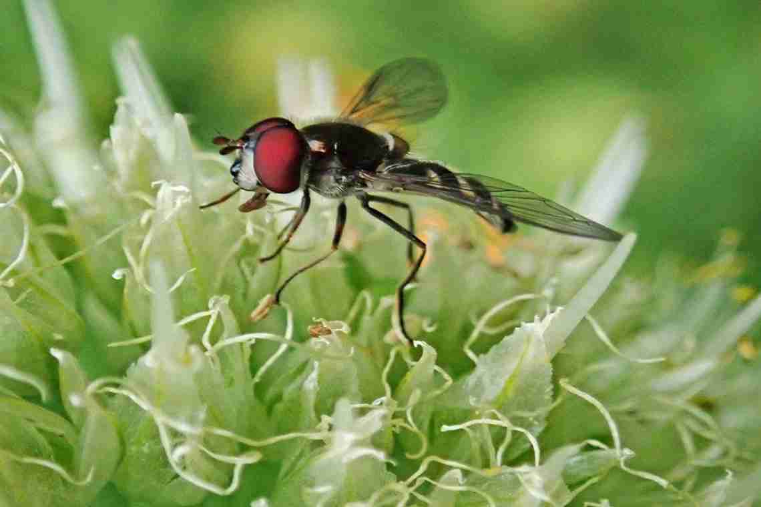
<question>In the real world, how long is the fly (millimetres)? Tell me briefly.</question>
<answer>Roughly 10 millimeters at its longest.</answer>
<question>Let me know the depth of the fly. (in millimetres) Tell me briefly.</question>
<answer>Close to 44 millimeters.</answer>
